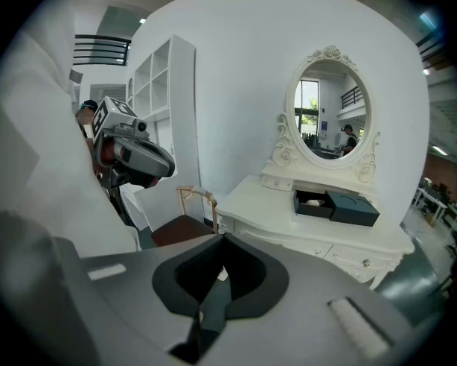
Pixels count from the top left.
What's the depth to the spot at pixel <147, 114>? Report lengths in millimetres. 1023 millimetres
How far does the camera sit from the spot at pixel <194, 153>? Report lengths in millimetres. 995 millimetres
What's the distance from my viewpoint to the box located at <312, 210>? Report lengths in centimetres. 39.6 centimetres
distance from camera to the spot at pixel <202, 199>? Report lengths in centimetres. 125.6 centimetres
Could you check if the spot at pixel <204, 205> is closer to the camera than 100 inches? yes
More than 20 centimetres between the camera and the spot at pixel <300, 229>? yes
